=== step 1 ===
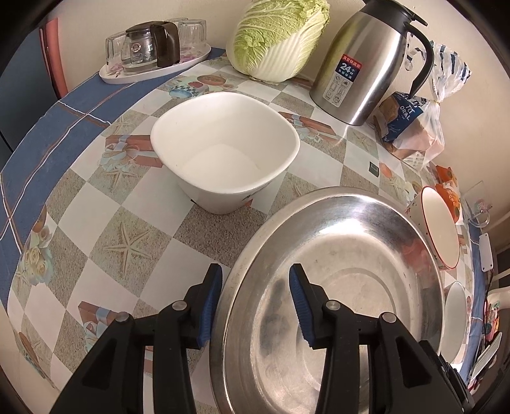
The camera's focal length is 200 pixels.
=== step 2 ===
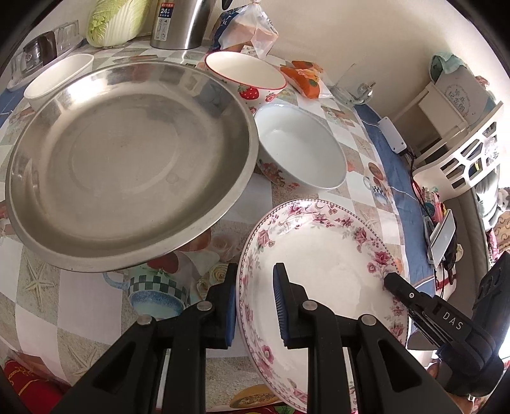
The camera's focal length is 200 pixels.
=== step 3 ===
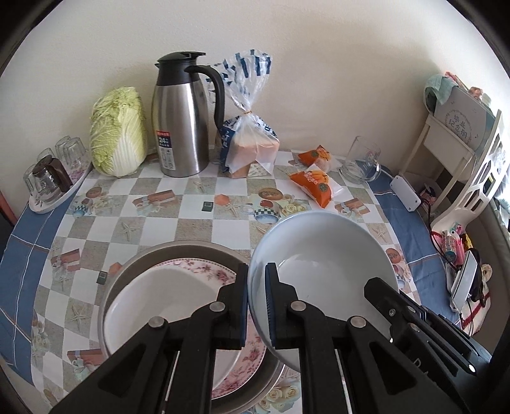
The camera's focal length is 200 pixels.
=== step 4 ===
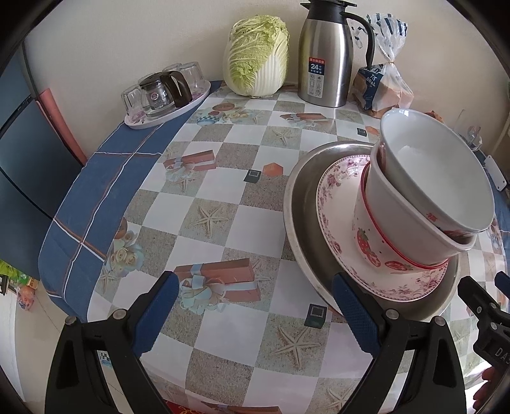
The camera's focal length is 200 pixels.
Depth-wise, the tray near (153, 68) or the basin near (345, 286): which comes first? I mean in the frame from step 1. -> the basin
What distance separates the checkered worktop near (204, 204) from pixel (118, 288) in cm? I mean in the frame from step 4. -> 17 centimeters
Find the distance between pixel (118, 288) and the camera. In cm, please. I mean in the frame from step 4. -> 21 centimeters
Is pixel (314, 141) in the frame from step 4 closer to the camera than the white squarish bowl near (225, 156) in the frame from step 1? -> no
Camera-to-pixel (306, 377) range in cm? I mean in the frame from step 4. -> 14 centimeters
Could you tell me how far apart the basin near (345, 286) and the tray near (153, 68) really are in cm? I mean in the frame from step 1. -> 45 centimeters
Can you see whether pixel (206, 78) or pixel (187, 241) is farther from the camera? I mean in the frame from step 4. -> pixel (206, 78)
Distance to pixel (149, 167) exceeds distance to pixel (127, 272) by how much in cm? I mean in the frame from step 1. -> 4 centimeters
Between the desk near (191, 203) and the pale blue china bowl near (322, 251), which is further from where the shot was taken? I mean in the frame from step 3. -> the desk
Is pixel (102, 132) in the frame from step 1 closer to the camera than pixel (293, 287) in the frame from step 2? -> no
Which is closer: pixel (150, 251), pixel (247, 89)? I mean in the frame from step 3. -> pixel (150, 251)
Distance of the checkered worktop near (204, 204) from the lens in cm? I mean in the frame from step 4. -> 26 centimeters
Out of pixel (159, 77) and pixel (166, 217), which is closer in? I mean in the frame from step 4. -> pixel (166, 217)
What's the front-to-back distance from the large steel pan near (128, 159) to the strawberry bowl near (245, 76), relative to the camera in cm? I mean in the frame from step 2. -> 11 centimeters
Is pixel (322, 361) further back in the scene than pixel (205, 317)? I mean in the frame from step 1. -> yes
